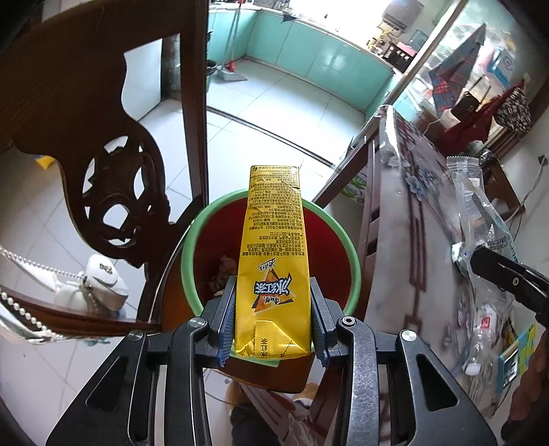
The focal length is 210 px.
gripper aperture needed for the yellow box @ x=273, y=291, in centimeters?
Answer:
Looks like 3.6 cm.
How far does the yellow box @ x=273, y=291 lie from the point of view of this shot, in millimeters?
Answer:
The yellow box @ x=273, y=291 sits about 99 mm away.
